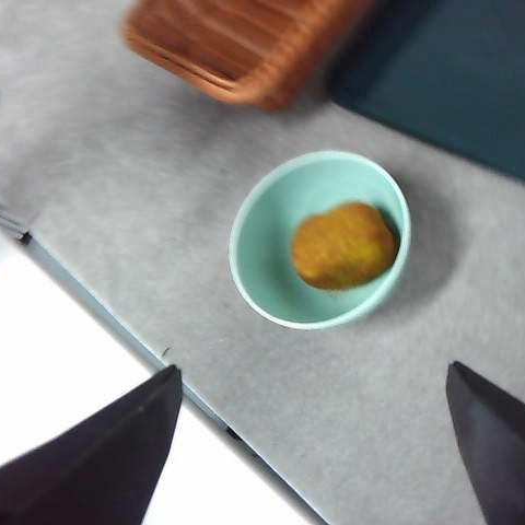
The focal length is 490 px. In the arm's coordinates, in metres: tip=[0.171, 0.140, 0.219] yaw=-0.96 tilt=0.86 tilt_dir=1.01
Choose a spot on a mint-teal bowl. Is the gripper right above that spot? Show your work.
Mint-teal bowl: at (316, 181)
Where the gripper would land: (449, 434)
Error right in the image: about -0.069 m
Error up in the image: about 0.165 m
Image right, in the arm's axes = (cos(yaw), sin(yaw)) = (cos(-0.96), sin(-0.96)) = (0.574, -0.819)
Image up, in the arm's axes = (-sin(yaw), cos(yaw)) = (0.819, 0.574)
Move = error right * image right + error up * image up = -0.069 * (0.574, -0.819) + 0.165 * (0.819, 0.574) = (0.096, 0.151) m
Target = tip + move = (0.171, 0.140) + (0.096, 0.151) = (0.267, 0.291) m
Distance to move = sqrt(0.096^2 + 0.151^2) = 0.179 m
Lined up (within 0.02 m)? 0.179 >= 0.02, so no
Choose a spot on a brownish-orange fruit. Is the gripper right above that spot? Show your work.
Brownish-orange fruit: at (342, 246)
Where the gripper would land: (449, 434)
Error right in the image: about -0.046 m
Error up in the image: about 0.108 m
Image right, in the arm's axes = (cos(yaw), sin(yaw)) = (cos(-0.96), sin(-0.96)) = (0.574, -0.819)
Image up, in the arm's axes = (-sin(yaw), cos(yaw)) = (0.819, 0.574)
Move = error right * image right + error up * image up = -0.046 * (0.574, -0.819) + 0.108 * (0.819, 0.574) = (0.062, 0.100) m
Target = tip + move = (0.171, 0.140) + (0.062, 0.100) = (0.233, 0.240) m
Distance to move = sqrt(0.062^2 + 0.100^2) = 0.118 m
Lined up (within 0.02 m)? 0.118 >= 0.02, so no
